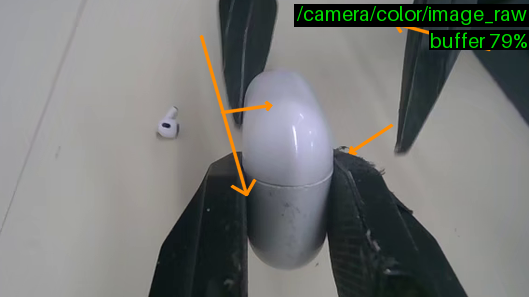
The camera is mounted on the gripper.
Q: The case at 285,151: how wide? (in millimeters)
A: 19 millimetres.
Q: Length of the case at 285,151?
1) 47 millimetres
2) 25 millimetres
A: 1
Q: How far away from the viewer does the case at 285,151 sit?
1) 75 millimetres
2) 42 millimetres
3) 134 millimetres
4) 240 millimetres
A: 1
